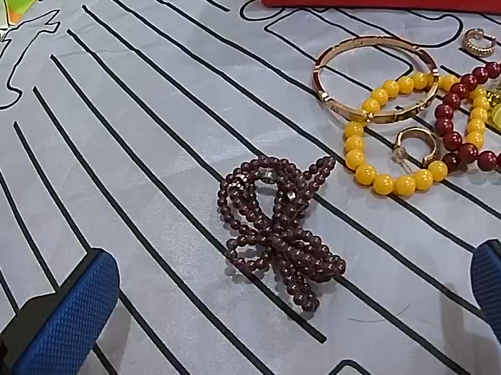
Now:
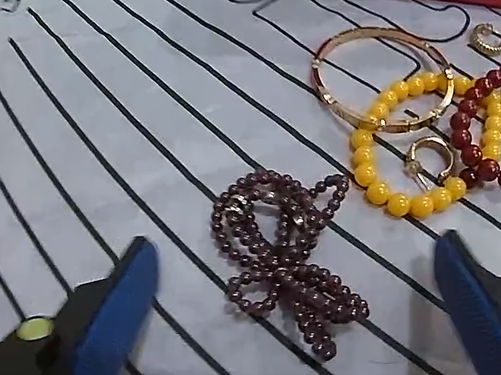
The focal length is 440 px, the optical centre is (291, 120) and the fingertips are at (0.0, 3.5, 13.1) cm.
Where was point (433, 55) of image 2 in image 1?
[423, 57]
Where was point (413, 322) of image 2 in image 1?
[393, 285]
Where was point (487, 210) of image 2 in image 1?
[469, 191]
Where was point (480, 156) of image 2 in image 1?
[461, 141]
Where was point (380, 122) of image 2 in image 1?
[368, 115]
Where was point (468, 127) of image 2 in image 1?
[451, 117]
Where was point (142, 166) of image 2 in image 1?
[163, 156]
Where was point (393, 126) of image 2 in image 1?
[380, 117]
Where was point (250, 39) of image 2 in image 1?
[261, 51]
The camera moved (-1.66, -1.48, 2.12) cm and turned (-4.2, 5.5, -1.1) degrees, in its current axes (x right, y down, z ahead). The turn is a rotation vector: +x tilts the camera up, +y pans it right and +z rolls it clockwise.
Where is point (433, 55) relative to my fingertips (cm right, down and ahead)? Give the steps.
In image 1: (423, 57)
Lens distortion: small
Corrected for the turn = (423, 57) rotated by (4.2, -5.5, 1.1) degrees = (381, 28)
Disparity in x = 381 − 433 = -52 px
Pixels from centre = 381 − 291 = 90 px
Depth = (focal length × move right − pixels from centre × move ahead) ÷ disparity = (440 × (-1.66) − 90 × 2.12) ÷ (-52) = (-730.4 − 190.8) ÷ (-52) = -921.2 ÷ (-52) = 17.7 cm
Right of the camera ≈ 6.0 cm
Down from the camera ≈ -2.7 cm
From the fingertips = (right, down, depth) − fingertips = (6.0, -2.7, 17.7) − (0.0, 3.5, 13.1) = (6.0, -6.2, 4.6) cm
Between the fingers? no
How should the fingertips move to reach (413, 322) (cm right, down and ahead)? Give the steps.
In image 1: (393, 285)
Lens distortion: too large to triangulate
Estimated depth ≈ 11.3 cm
Right of the camera ≈ 3.5 cm
Down from the camera ≈ 5.8 cm
From the fingertips = (right, down, depth) − fingertips = (3.5, 5.8, 11.3) − (0.0, 3.5, 13.1) = (3.5, 2.3, -1.8) cm
Between the fingers? maybe
